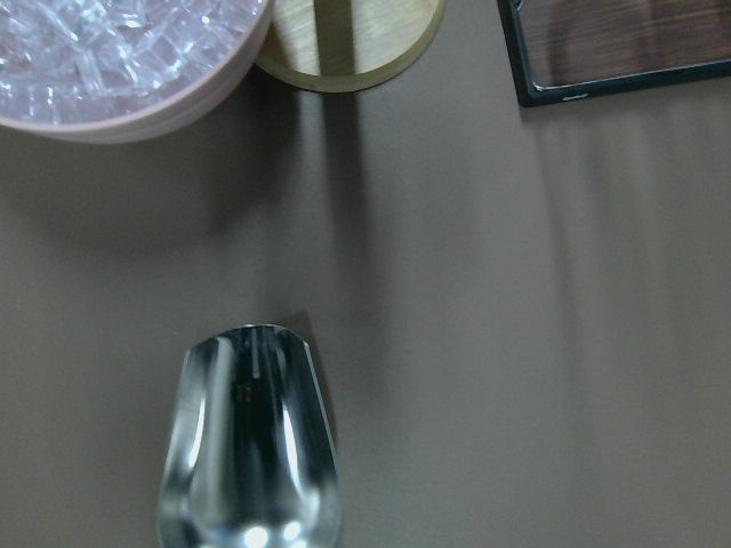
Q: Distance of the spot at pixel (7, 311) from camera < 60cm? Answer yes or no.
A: yes
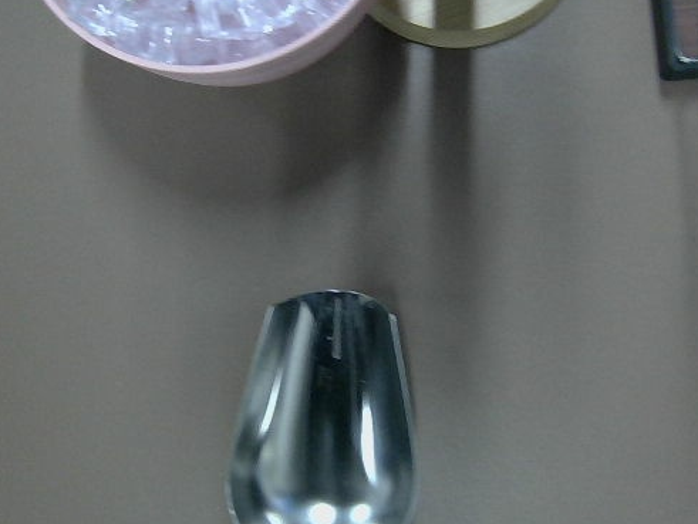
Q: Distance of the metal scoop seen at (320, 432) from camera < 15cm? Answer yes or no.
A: no
